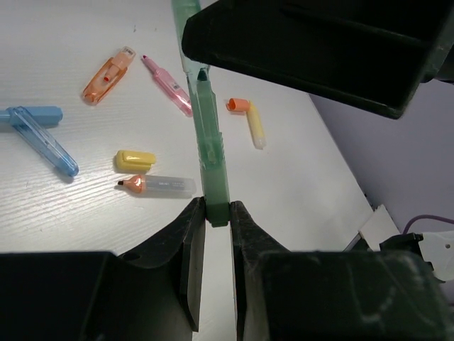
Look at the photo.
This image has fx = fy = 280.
> How long is the yellow cap at x=135, y=160 please in inches?
around 1.8 in
> What distance is the pink highlighter at x=168, y=85 from the camera at in inches?
around 16.8 in
> how far between the yellow cap at x=135, y=160 and the green highlighter at x=211, y=156
Answer in inches.
around 9.0 in
> Quick check: width of the yellow cap at x=135, y=160 in inches?
around 0.9 in
> If you measured from the camera, would the yellow cap at x=135, y=160 or the yellow highlighter at x=250, y=121 be closer?
the yellow cap
> Compare the depth of the green highlighter at x=211, y=156 and the blue highlighter at x=39, y=131; which is closer to the camera?
the green highlighter
